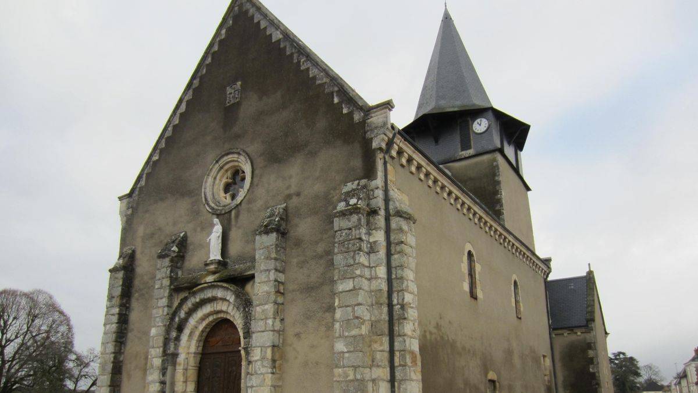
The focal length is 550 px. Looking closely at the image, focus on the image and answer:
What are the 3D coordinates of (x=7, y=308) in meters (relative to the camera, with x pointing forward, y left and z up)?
(36.88, 23.07, -7.55)

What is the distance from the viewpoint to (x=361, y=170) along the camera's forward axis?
10516 mm

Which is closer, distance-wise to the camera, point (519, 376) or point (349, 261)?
point (349, 261)

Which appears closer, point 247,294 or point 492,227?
point 247,294

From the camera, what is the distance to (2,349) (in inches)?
1400

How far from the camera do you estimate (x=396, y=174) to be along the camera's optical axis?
11.0 meters

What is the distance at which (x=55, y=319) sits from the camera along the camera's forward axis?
127ft

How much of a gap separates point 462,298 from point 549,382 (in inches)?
349

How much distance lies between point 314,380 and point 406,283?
2385mm

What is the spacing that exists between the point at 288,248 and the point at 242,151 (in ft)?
10.2

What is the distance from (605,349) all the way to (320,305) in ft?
62.8

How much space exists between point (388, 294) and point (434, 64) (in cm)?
1758

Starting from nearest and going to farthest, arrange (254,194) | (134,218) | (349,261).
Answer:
(349,261) → (254,194) → (134,218)

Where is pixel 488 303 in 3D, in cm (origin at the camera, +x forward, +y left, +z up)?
(1488, -382, -292)

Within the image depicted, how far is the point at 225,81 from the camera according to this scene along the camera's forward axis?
45.9ft

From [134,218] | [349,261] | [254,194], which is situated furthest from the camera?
[134,218]

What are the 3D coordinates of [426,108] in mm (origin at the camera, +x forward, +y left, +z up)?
(22797, -3247, 3697)

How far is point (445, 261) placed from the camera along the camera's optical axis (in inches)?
492

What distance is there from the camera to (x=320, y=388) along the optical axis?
380 inches

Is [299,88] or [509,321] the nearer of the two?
[299,88]

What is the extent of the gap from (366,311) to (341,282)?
0.70 meters

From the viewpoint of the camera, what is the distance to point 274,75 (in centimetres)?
1275

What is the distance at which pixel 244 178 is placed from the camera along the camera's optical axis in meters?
12.9
